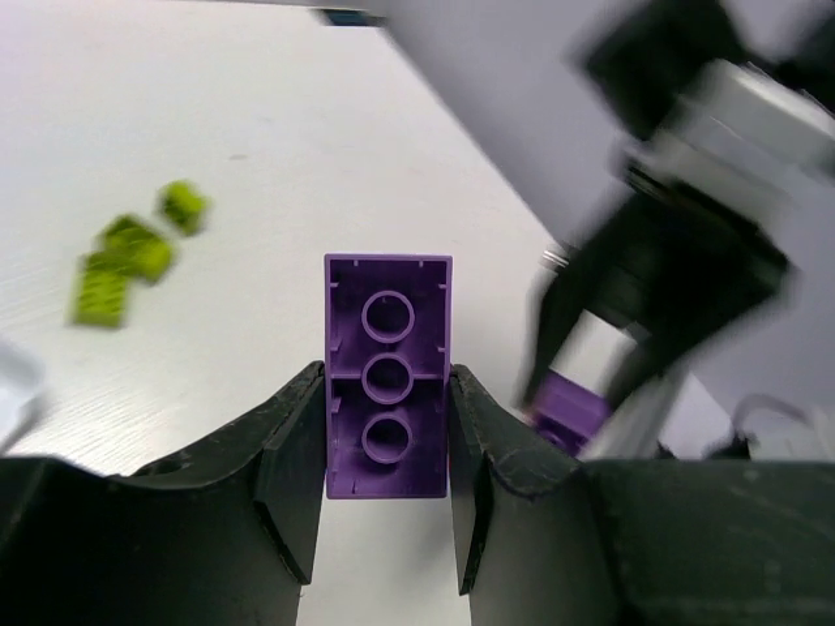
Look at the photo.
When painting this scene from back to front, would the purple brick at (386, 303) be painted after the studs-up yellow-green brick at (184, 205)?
Yes.
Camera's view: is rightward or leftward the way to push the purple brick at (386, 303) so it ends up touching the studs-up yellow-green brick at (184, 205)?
Leftward.
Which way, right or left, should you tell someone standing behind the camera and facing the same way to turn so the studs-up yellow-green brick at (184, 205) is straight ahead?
Left.
